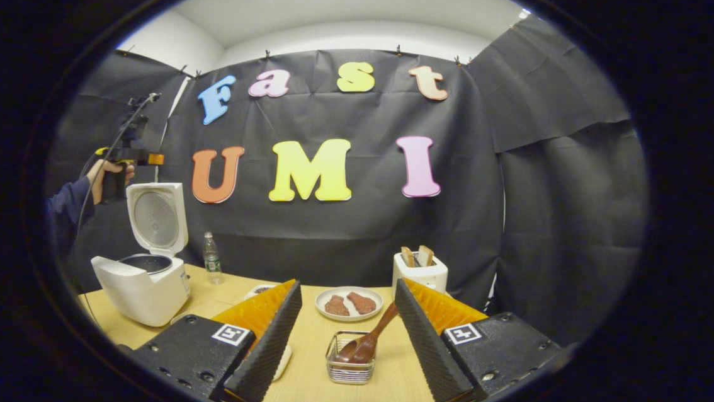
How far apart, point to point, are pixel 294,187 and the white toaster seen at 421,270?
Approximately 0.623 meters
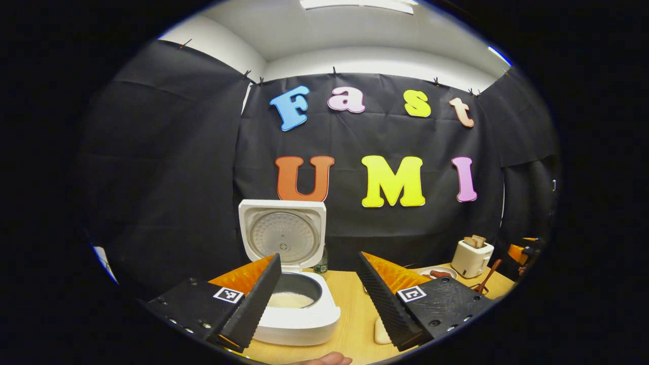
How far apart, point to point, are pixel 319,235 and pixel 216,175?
Approximately 0.659 meters
